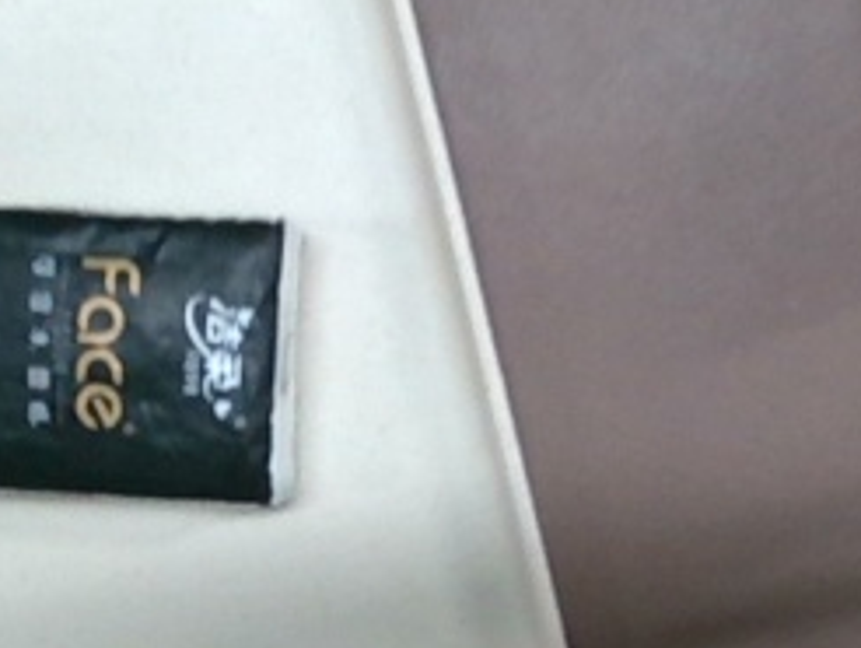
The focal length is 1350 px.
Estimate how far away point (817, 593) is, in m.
0.273
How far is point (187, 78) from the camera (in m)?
0.271
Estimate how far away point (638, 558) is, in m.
0.275
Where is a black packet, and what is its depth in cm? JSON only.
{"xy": [82, 352], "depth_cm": 24.8}
